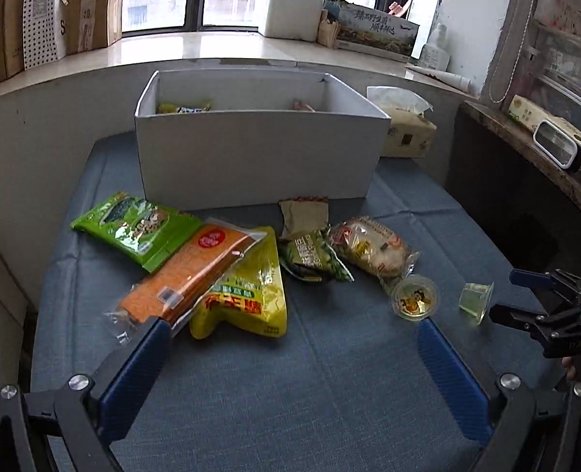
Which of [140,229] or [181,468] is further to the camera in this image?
[140,229]

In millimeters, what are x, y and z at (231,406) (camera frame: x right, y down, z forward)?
(-43, 123, 187)

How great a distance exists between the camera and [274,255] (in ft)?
0.926

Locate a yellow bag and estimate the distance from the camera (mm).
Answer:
[254,299], 236 mm

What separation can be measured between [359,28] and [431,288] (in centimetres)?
81.4

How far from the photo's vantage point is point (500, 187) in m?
0.982

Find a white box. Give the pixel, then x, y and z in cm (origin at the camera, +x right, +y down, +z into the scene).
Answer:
(254, 154), at (-3.8, -8.6, 30.4)

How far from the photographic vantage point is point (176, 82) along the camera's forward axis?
0.392 meters

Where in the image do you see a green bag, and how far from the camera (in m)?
[135, 228], 0.264 m

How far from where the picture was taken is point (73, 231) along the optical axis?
0.908 feet

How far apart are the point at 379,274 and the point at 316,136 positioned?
161mm

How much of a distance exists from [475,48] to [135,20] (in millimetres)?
1067

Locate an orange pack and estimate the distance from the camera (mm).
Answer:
[186,274], 228 mm

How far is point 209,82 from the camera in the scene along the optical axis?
409 mm

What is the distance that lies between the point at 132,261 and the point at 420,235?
338mm

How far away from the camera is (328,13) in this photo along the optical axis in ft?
2.279

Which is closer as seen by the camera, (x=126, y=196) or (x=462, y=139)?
(x=126, y=196)

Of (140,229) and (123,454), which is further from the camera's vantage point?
(140,229)

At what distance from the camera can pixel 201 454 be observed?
0.512 ft

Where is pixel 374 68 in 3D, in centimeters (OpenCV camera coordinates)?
(18.5, -37.3, 56.7)

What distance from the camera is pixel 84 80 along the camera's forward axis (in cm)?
36.1
